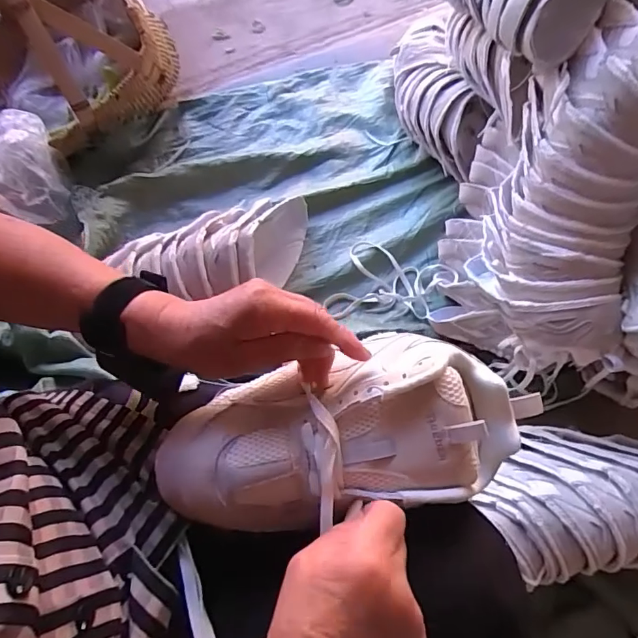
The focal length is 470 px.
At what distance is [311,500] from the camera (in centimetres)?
32.6

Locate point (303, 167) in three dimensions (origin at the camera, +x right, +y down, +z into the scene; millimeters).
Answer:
(-33, -318, 976)

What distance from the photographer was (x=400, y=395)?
31.6 centimetres

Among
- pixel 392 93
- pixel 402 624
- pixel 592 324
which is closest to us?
pixel 402 624

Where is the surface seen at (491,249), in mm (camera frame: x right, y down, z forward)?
(261, -105, 704)

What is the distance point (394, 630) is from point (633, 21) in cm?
66.5

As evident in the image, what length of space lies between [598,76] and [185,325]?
0.537 metres

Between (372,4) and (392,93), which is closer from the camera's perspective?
(392,93)

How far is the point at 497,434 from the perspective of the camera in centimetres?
34.4

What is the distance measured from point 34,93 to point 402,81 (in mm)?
788

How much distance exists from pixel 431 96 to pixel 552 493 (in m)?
0.715

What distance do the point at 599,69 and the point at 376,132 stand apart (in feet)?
1.818

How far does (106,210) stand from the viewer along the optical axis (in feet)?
2.875

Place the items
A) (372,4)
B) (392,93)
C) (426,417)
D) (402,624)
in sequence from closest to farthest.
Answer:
(402,624)
(426,417)
(392,93)
(372,4)

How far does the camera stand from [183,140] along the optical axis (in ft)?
3.382

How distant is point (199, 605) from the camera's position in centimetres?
32.7

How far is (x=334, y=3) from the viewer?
123.7 centimetres

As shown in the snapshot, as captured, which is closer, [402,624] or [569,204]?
[402,624]

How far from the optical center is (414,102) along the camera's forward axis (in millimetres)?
920

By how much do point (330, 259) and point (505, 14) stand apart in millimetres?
468

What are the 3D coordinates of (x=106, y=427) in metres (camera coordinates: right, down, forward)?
(-0.170, 0.087, 0.372)

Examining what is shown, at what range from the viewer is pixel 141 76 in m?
0.890

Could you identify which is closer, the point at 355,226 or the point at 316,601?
the point at 316,601
